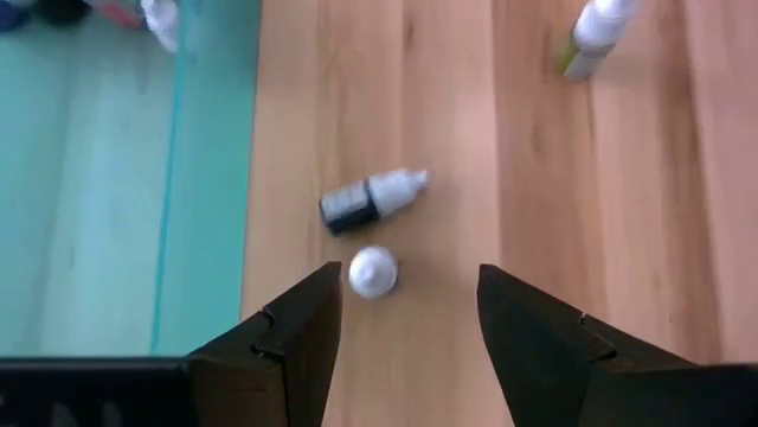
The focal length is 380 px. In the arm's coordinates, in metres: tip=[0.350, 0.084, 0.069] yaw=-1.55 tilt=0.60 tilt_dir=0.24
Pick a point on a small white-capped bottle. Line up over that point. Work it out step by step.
Small white-capped bottle: at (372, 274)
Where the gripper would land: (426, 292)
Offset right in the picture: about -0.017 m
Offset up in the picture: about 0.004 m
Picture right, in the arm's axes = (cos(yaw), sin(yaw)) = (cos(-1.55), sin(-1.55)) = (0.021, -1.000)
Picture up, in the arm's axes = (-sin(yaw), cos(yaw)) = (1.000, 0.021)
Move = offset right * picture right + offset up * picture up = -0.017 * (0.021, -1.000) + 0.004 * (1.000, 0.021) = (0.004, 0.017) m
Goal = tip + move = (0.350, 0.084) + (0.004, 0.017) = (0.354, 0.101) m
Length of the move = sqrt(0.004^2 + 0.017^2) = 0.017 m
Lined up before the move (within 0.02 m)? 0.017 < 0.02, so yes
